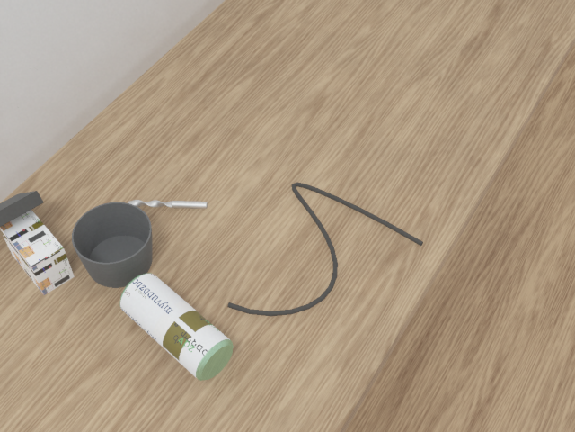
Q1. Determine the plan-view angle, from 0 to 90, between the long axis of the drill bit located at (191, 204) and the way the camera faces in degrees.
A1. 88

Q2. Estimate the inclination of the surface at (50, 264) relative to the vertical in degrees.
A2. 0

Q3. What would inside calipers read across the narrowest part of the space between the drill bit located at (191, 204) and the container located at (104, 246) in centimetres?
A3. 4

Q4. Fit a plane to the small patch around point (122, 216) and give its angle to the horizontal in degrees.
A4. 84

